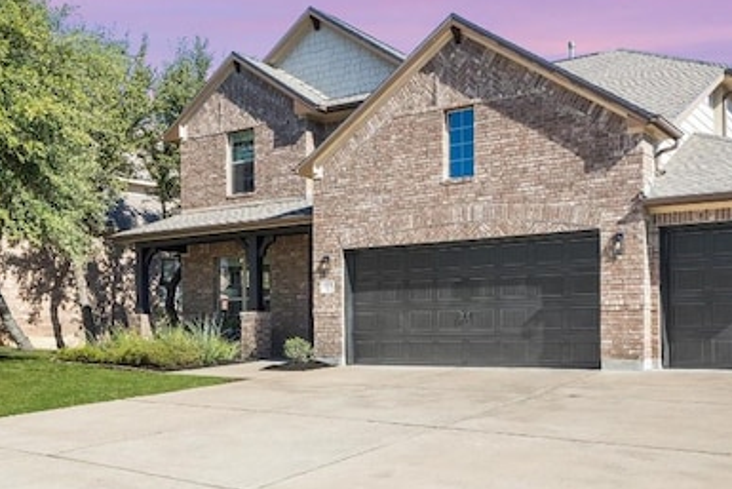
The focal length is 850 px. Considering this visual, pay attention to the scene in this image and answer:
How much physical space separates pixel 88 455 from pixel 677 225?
11.1 m

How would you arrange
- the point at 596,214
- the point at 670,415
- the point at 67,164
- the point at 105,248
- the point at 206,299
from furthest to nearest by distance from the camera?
the point at 105,248
the point at 206,299
the point at 67,164
the point at 596,214
the point at 670,415

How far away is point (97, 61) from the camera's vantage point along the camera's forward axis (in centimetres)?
2686

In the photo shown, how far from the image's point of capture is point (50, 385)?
1690cm

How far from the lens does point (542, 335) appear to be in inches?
680

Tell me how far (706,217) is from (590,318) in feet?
9.75

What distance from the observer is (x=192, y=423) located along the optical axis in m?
12.0

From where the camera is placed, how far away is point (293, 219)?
2174 centimetres

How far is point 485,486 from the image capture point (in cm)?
767

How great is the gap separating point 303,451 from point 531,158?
31.4 feet

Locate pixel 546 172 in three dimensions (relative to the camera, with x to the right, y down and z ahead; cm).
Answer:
(366, -147, 1704)

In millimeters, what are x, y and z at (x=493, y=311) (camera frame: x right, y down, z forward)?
(2693, 1396, 17929)

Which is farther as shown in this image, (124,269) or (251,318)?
(124,269)

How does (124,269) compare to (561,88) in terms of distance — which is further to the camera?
(124,269)

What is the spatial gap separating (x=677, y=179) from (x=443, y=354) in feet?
20.4

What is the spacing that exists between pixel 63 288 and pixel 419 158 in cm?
1825

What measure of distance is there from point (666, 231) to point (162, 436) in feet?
32.7

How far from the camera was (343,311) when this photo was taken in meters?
20.2

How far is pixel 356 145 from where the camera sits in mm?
20045

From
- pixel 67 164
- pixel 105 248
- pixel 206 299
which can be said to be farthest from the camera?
pixel 105 248

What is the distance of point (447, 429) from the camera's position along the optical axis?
34.8ft

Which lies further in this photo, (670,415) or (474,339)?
(474,339)

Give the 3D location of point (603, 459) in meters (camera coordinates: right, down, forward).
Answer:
(2.37, 2.14, 8.52)
